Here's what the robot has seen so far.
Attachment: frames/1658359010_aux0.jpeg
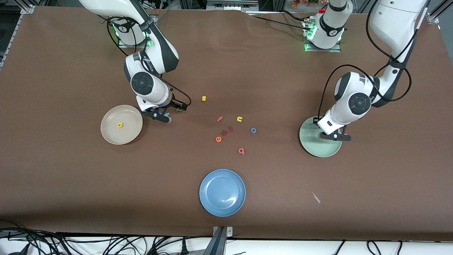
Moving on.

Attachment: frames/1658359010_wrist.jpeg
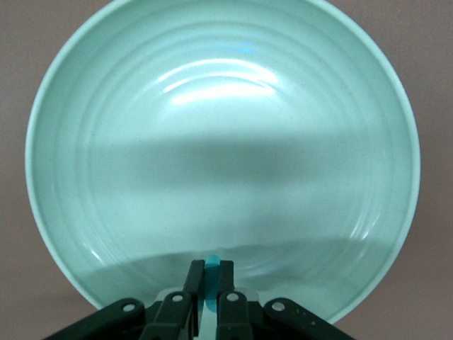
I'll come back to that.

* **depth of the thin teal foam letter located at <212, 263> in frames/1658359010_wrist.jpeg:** 15 cm.
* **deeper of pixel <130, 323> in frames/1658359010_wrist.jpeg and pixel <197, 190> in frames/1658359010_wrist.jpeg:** Pixel <197, 190> in frames/1658359010_wrist.jpeg.
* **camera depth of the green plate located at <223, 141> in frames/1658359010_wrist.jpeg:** 15 cm.
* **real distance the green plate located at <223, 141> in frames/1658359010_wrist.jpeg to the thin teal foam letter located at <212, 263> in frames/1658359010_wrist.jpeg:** 7 cm.
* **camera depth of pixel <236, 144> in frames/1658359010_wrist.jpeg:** 15 cm.
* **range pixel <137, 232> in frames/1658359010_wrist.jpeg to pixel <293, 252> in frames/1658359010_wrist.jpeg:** 9 cm.
